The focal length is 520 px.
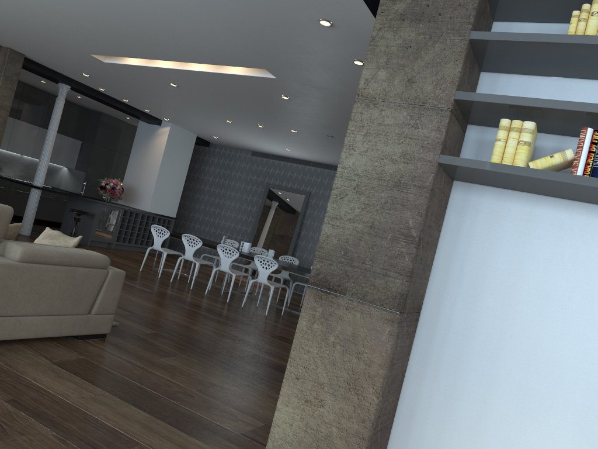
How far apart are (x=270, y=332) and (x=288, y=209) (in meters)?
5.89

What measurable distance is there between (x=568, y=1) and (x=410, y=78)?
0.81 metres

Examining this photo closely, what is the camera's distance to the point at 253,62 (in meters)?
5.82

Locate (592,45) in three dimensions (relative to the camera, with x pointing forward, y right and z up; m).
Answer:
(2.26, 1.28, 0.78)

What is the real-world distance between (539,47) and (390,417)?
1.97m

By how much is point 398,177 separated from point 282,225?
9.48 meters

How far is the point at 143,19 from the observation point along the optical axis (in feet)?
17.5

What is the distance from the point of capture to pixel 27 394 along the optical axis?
2896 mm

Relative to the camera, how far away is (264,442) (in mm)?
3076

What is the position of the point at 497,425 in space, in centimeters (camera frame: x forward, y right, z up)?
(257, 98, -99)

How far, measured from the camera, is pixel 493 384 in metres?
2.60

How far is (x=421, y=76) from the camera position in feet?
8.41

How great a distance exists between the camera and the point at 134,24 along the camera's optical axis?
5.55 m

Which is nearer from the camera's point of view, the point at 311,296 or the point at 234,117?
the point at 311,296

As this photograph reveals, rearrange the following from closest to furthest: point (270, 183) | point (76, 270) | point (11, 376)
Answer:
1. point (11, 376)
2. point (76, 270)
3. point (270, 183)

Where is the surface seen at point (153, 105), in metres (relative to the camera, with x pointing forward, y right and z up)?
(10.04, -2.81, 2.30)

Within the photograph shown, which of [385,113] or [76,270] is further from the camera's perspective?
[76,270]

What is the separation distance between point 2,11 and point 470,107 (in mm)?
6225

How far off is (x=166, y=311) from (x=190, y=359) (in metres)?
1.80

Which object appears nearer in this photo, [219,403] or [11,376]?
[11,376]

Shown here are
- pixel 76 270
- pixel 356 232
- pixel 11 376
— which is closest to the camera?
pixel 356 232

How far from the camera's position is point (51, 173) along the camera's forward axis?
12739mm

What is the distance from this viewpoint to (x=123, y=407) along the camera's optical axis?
306cm
